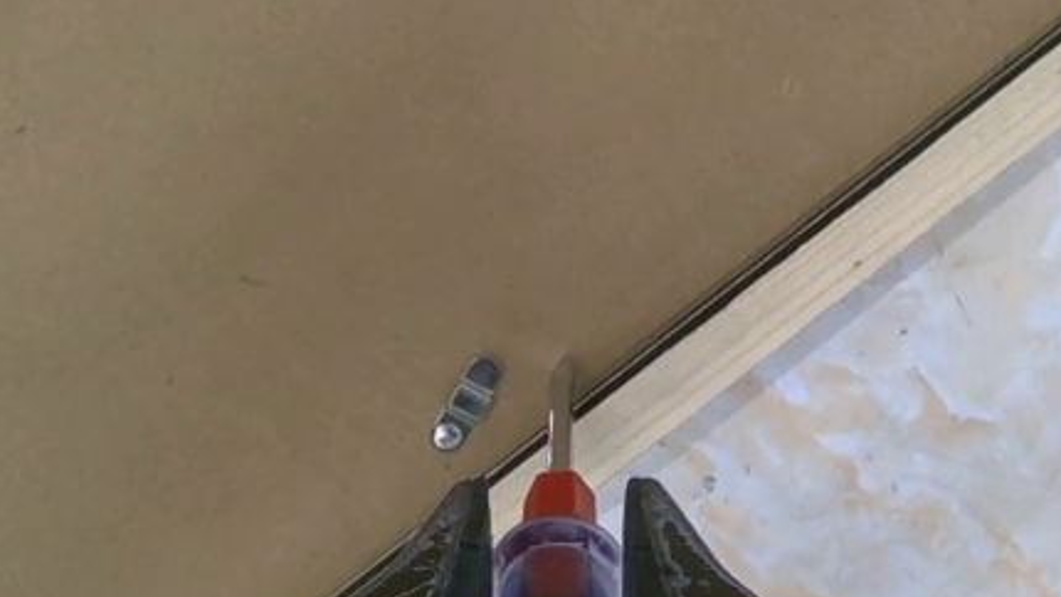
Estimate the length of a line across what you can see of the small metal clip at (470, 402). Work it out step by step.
True size ≈ 2.2 cm
Edge pixels: (441, 449), (496, 361)
Size in the image = √((496 − 441)² + (449 − 361)²) = 104 px
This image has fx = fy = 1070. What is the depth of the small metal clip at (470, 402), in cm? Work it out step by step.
Depth = focal length × true size ÷ size in the image = 1070 × 2.2 ÷ 104 = 22.6 cm
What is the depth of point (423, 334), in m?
0.226
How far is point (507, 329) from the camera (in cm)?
22.9
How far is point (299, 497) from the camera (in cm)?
22.9
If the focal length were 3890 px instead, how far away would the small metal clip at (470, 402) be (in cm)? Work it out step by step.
Depth = focal length × true size ÷ size in the image = 3890 × 2.2 ÷ 104 = 82.3 cm
